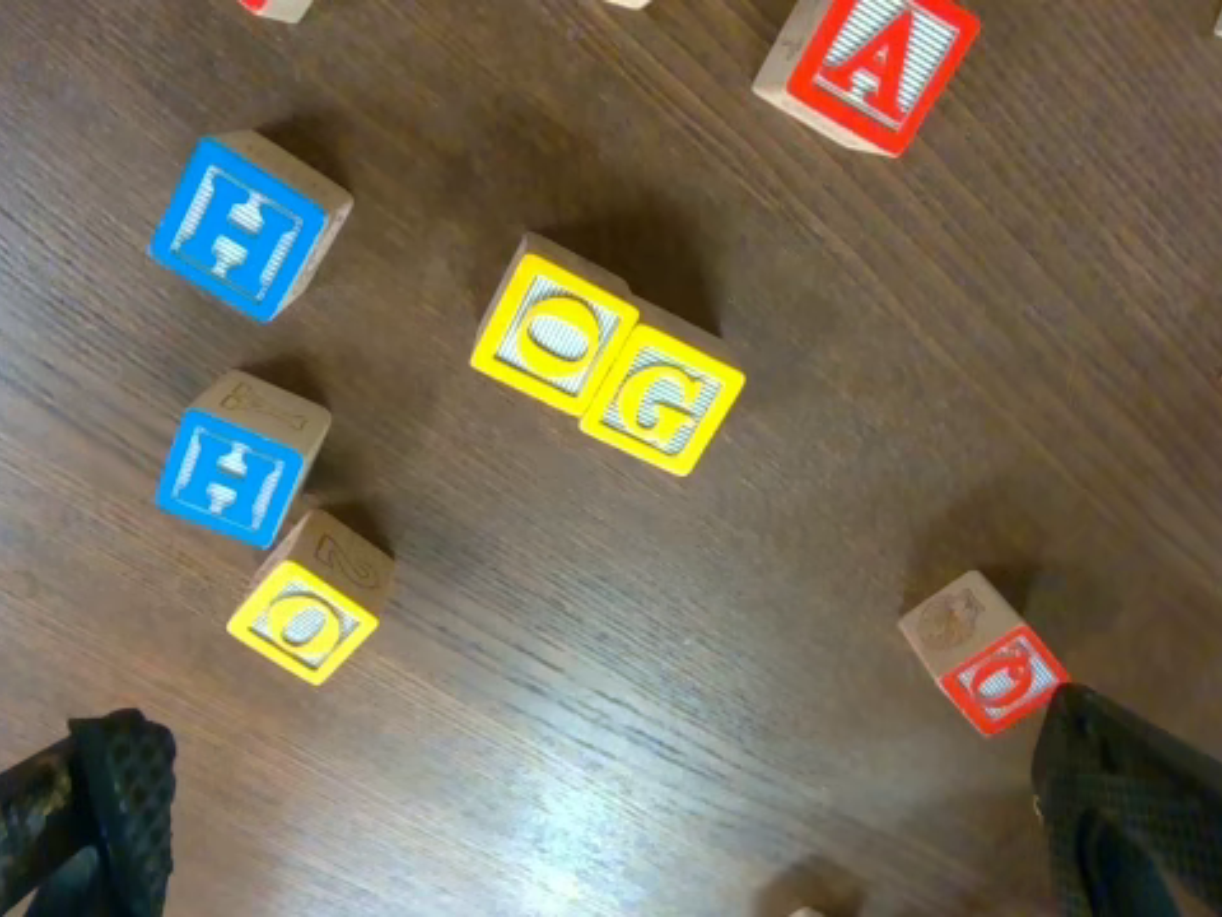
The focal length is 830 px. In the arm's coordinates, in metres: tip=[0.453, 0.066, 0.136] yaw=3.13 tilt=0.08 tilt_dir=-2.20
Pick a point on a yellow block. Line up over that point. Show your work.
Yellow block: pixel (665, 396)
Spot straight below the gripper: (554, 417)
Offset right in the picture ≈ 0.027 m
Offset up in the picture ≈ 0.005 m
Picture right, in the arm's axes = (cos(yaw), sin(yaw)) = (cos(3.13), sin(3.13)) = (-1.000, 0.012)
Picture up, in the arm's axes = (-sin(yaw), cos(yaw)) = (-0.012, -1.000)
Move = offset right × picture right + offset up × picture up = 0.027 × (-1.000, 0.012) + 0.005 × (-0.012, -1.000) = (-0.027, -0.005) m
Target = tip + move = (0.453, 0.066) + (-0.027, -0.005) = (0.426, 0.061) m
Distance to move = √((-0.027)² + (-0.005)²) = 0.027 m
Lined up before moving (within 0.02 m)? 0.027 ≥ 0.02, so no
